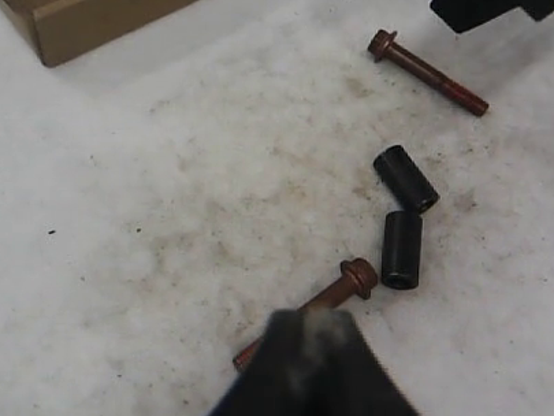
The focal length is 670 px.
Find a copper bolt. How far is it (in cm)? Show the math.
Position in the image: (383, 48)
Edges: (374, 37), (475, 115)
Size in the image = sqrt((475 - 374)^2 + (115 - 37)^2) = 128 px
Physical size: about 7.1 cm
Depth = focal length * physical size / size in the image = 670 * 7.1 / 128 = 37.2 cm
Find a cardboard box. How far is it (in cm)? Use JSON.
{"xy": [64, 11], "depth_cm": 32.2}
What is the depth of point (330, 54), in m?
0.382
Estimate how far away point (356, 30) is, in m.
0.393
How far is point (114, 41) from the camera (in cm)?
36.3
